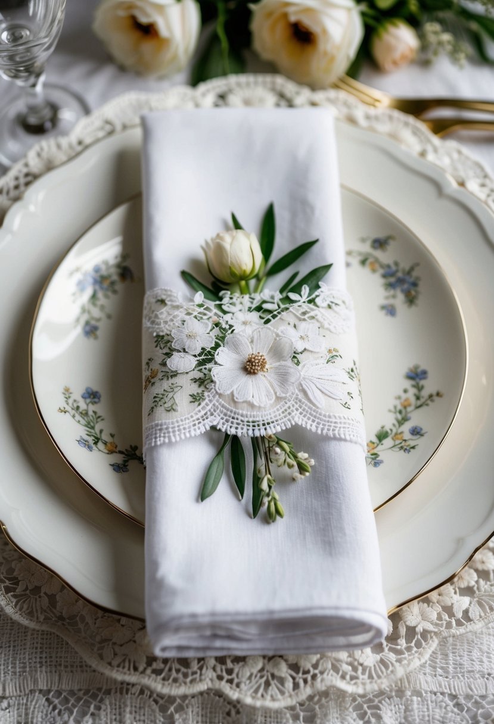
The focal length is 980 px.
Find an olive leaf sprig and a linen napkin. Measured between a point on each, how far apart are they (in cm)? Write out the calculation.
Olive leaf sprig: at (251, 284), depth ~ 44.0 cm
Linen napkin: at (325, 508), depth ~ 38.8 cm
Difference across the image ~ 9.8 cm
Depth difference = 44.0 - 38.8 = 5.2 cm
Total distance = sqrt(difference across the image**2 + depth difference**2) = sqrt(9.8**2 + 5.2**2) = 11.1 cm
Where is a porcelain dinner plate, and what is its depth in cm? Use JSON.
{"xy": [111, 352], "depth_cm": 44.6}
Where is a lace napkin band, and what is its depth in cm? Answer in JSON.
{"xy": [249, 364], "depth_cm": 40.0}
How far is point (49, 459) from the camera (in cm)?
42.0
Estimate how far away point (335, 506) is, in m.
0.387
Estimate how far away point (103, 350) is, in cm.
44.6
